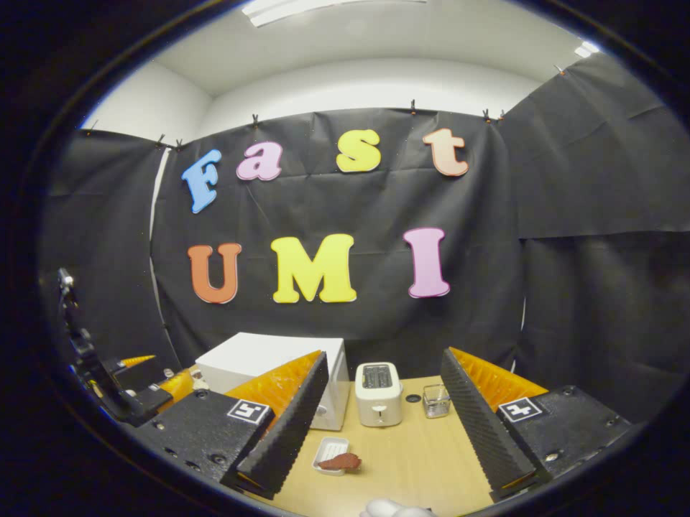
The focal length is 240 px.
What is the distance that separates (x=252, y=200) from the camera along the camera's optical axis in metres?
0.979

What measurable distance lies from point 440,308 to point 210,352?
906 millimetres

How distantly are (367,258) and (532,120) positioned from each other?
103.8cm

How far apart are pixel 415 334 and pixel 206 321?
102.6 centimetres

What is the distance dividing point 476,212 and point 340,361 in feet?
2.856

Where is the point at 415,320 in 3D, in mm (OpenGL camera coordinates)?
(293, -298, -903)

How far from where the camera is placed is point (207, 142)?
0.995m

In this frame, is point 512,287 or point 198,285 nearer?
point 512,287

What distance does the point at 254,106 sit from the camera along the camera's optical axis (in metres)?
0.972

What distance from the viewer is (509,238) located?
84.0cm

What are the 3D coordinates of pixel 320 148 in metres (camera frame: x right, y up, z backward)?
(-0.130, 0.573, -0.958)

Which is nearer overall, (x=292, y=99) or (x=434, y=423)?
(x=434, y=423)

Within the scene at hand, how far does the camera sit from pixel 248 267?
3.218ft

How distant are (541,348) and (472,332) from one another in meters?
0.351

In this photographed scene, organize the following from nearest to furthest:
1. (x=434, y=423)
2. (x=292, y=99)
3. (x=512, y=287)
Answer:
(x=434, y=423) → (x=512, y=287) → (x=292, y=99)

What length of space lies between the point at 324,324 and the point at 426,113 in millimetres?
1266

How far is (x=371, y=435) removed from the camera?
47.4 cm

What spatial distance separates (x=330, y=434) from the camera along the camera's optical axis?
1.582 ft

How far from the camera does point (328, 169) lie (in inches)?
37.94

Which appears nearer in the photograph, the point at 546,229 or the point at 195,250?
the point at 546,229

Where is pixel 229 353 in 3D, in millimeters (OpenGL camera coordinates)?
(-383, -337, -619)

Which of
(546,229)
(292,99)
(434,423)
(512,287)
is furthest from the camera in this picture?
(292,99)

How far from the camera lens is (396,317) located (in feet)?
2.970
